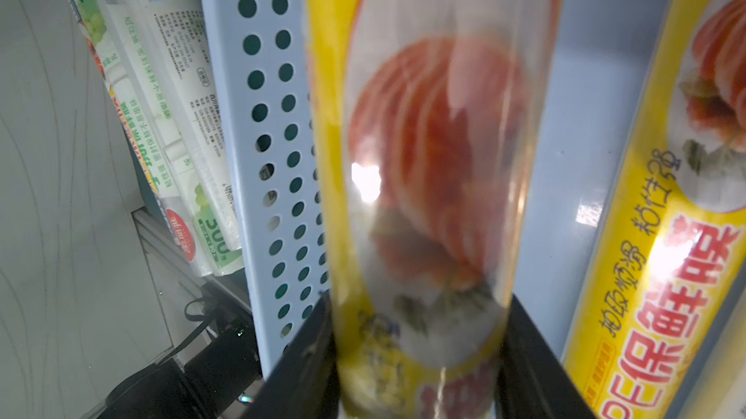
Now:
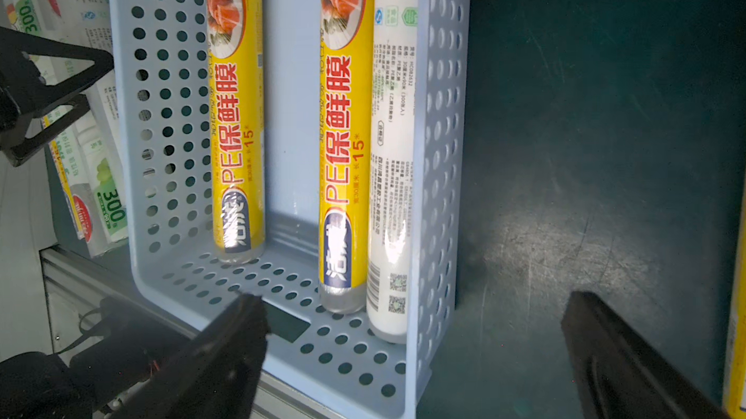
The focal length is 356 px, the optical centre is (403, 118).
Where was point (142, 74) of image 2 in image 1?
[263, 140]
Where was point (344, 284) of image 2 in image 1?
out of view
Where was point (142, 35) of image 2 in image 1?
[260, 80]
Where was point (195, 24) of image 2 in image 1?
hidden
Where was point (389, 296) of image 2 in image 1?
out of view
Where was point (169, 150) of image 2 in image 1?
[299, 227]
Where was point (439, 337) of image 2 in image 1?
out of view
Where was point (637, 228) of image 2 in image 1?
out of view
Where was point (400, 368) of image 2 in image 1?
out of view
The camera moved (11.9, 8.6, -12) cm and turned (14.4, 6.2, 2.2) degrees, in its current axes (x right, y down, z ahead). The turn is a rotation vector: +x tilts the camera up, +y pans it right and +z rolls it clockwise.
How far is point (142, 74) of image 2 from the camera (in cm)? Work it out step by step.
Same point in image 1: (263, 140)
Lens distortion: small
With the camera's turn undone = (263, 140) rotated by (-14.4, -6.2, -2.2) degrees = (210, 244)
Shift in y = 244 - 74 = 170 px
Pixels from centre = 244 - 118 = 126 px
Depth = (focal length · move down - pixels from centre · move ahead) / shift = (356 · 8.6 - 126 · (-12)) / 170 = (3061.6 - (-1512)) / 170 = 4573.6 / 170 = 26.9 cm
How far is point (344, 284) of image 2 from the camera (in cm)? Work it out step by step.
Same point in image 1: out of view, so can't triangulate
Depth by eye ≈ 23.8 cm
